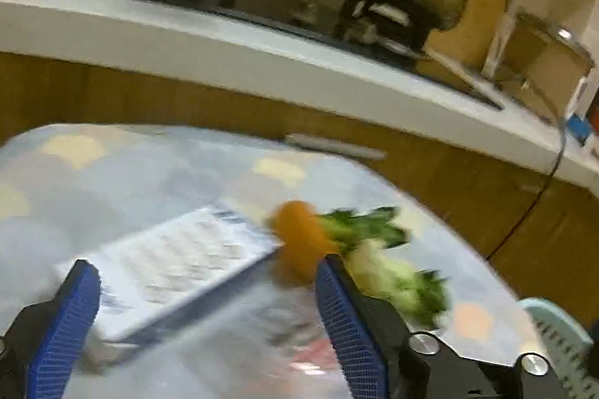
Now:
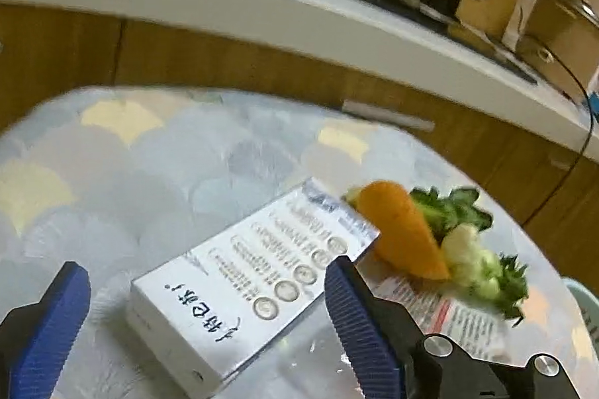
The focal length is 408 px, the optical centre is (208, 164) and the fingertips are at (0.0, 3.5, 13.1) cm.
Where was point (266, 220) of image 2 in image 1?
[172, 229]
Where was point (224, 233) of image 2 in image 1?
[134, 239]
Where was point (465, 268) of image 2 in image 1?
[371, 279]
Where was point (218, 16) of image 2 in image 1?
[166, 62]
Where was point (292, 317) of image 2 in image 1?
[181, 306]
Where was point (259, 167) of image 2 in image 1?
[187, 190]
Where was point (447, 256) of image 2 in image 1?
[353, 268]
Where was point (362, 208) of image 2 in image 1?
[278, 226]
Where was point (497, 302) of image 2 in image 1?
[416, 313]
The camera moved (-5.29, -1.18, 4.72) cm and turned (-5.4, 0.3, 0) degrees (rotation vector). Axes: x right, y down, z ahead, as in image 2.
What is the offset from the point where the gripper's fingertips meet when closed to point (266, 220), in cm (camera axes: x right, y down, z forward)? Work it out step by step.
Same point in image 1: (172, 229)
Lens distortion: small
Corrected for the turn = (172, 229) rotated by (5.4, -0.3, 0) degrees = (170, 190)
Shift in x = 170 - 266 = -96 px
Pixels from centre = 170 - 208 = -38 px
Depth = (focal length * move right - pixels from centre * move ahead) / shift = (408 * (-5.29) - (-38) * 4.72) / (-96) = (-2158.32 - (-179.36)) / (-96) = -1978.96 / (-96) = 20.6 cm
Right of the camera = (x - centre x) * depth / focal length = (266 - 208) * 20.6 / 408 = 2.9 cm
Down from the camera = (y - centre y) * depth / focal length = (220 - 164) * 20.6 / 408 = 2.8 cm
Offset = (right, down, depth) - fingertips = (2.9, 2.8, 20.6) - (0.0, 3.5, 13.1) = (2.9, -0.7, 7.5) cm
If I closed now, would that point be between the fingertips? no
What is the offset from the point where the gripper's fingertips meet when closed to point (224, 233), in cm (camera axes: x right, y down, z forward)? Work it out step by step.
Same point in image 1: (134, 239)
Lens distortion: small
Corrected for the turn = (134, 239) rotated by (5.4, -0.3, 0) degrees = (133, 200)
Shift in x = 133 - 224 = -91 px
Pixels from centre = 133 - 208 = -75 px
Depth = (focal length * move right - pixels from centre * move ahead) / shift = (408 * (-5.29) - (-75) * 4.72) / (-91) = (-2158.32 - (-354)) / (-91) = -1804.32 / (-91) = 19.8 cm
Right of the camera = (x - centre x) * depth / focal length = (224 - 208) * 19.8 / 408 = 0.8 cm
Down from the camera = (y - centre y) * depth / focal length = (233 - 164) * 19.8 / 408 = 3.3 cm
Offset = (right, down, depth) - fingertips = (0.8, 3.3, 19.8) - (0.0, 3.5, 13.1) = (0.8, -0.2, 6.7) cm
If I closed now, would that point be between the fingertips? no
